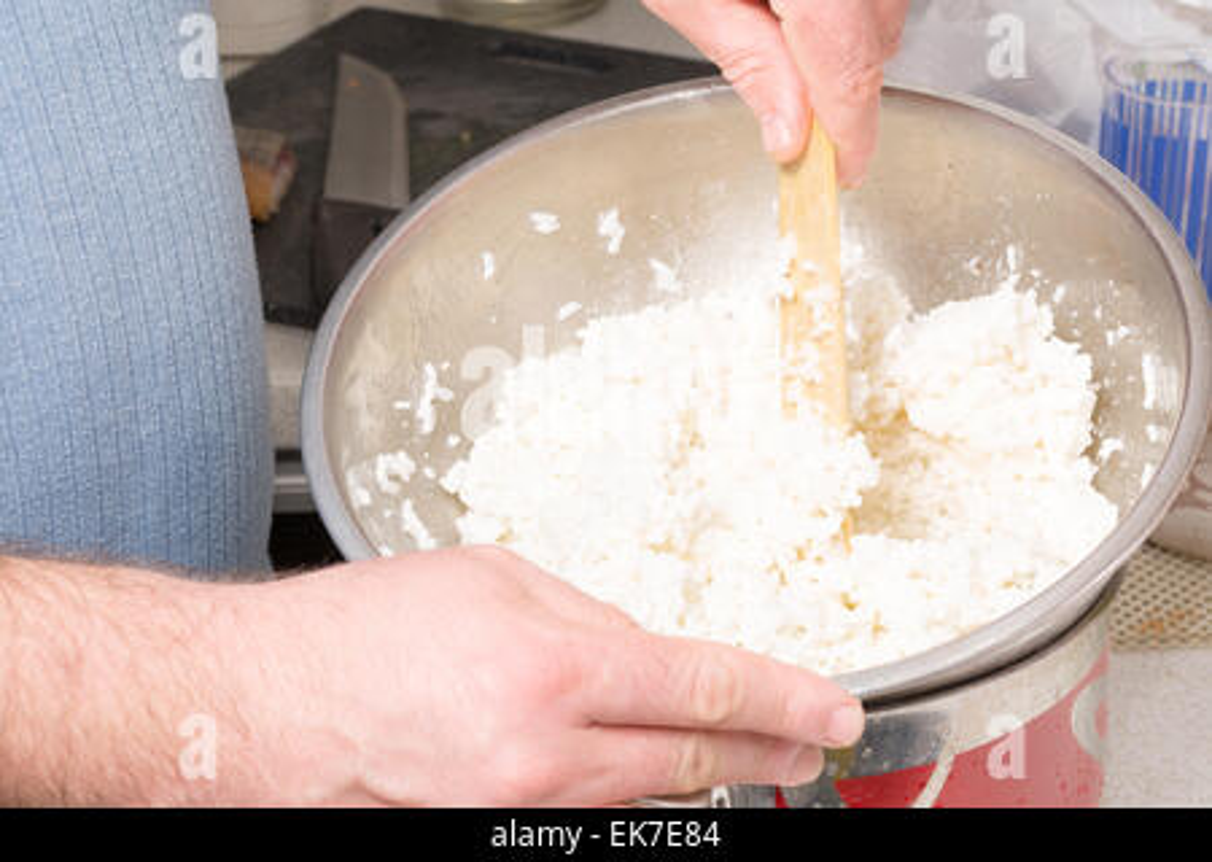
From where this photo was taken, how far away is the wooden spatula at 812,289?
I'd estimate 808 mm.
